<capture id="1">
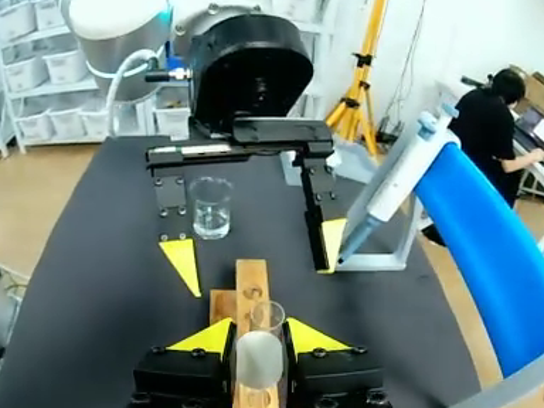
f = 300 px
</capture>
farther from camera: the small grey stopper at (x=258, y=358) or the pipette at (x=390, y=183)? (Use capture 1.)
pipette
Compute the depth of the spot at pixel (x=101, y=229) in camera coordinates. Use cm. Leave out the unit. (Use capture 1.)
45.7
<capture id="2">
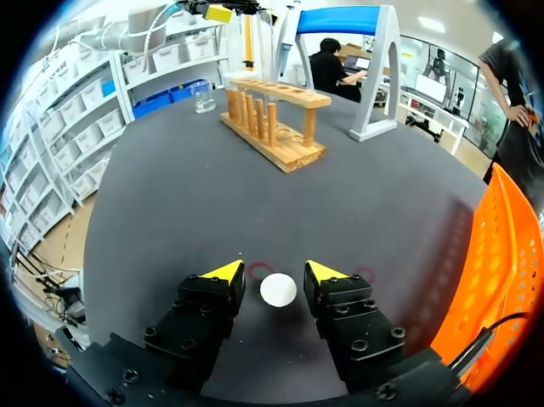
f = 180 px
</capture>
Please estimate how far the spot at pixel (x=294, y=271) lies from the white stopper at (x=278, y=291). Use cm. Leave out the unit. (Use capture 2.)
3.7
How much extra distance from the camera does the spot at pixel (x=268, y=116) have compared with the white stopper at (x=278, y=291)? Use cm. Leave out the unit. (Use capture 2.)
10.6
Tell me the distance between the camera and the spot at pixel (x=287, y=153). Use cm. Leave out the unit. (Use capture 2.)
22.1
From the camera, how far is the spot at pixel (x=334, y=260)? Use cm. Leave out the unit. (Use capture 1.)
19.9
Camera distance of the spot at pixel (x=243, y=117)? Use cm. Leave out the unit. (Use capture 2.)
27.4
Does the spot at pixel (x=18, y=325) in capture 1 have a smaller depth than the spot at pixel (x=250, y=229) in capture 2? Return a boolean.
False
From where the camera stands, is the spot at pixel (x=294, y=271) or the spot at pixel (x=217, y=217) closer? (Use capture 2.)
spot at pixel (x=294, y=271)
